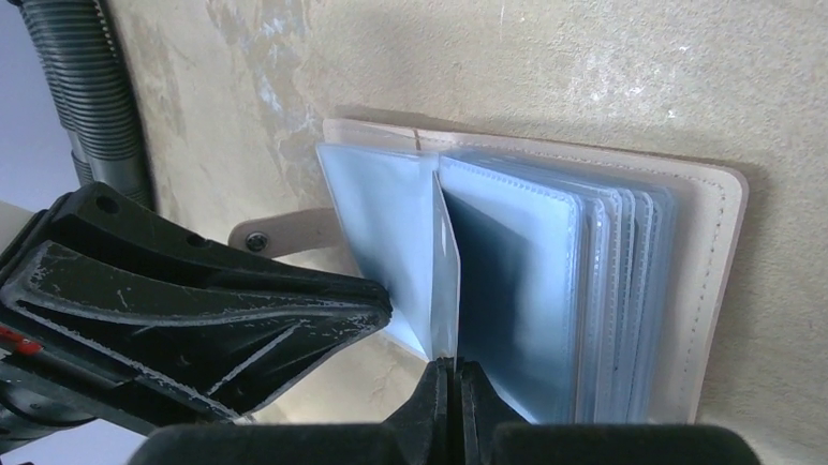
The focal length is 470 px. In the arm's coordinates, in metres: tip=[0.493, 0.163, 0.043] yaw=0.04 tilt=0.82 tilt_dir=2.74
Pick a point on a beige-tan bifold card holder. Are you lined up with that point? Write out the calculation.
Beige-tan bifold card holder: pixel (544, 249)
Where the gripper would land, going straight down: (468, 338)
Gap right in the picture ≈ 0.028 m
Gap up in the picture ≈ 0.044 m
Picture right, in the arm's axes = (cos(yaw), sin(yaw)) = (cos(0.04), sin(0.04)) = (0.999, 0.040)
Picture up, in the arm's axes = (-sin(yaw), cos(yaw)) = (-0.040, 0.999)
Move = gap right * picture right + gap up * picture up = 0.028 * (0.999, 0.040) + 0.044 * (-0.040, 0.999) = (0.026, 0.045) m
Target = tip + move = (0.493, 0.163) + (0.026, 0.045) = (0.519, 0.208) m
Length of the move = sqrt(0.026^2 + 0.045^2) = 0.052 m
Lined up (within 0.02 m)? 0.052 >= 0.02, so no
